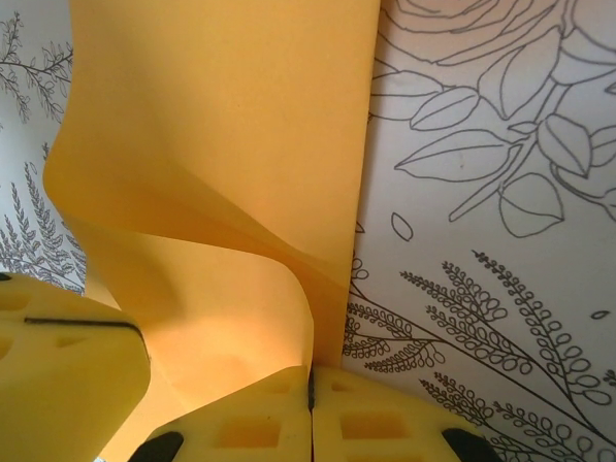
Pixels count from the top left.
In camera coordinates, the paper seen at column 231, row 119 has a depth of 86 mm.
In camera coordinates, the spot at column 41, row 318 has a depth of 82 mm.
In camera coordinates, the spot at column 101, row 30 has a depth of 103 mm.
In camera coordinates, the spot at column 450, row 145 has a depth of 64 mm.
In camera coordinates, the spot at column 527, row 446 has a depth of 69 mm.
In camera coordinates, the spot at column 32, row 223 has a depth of 158 mm.
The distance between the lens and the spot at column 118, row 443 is 154 mm.
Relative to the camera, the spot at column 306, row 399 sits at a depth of 74 mm.
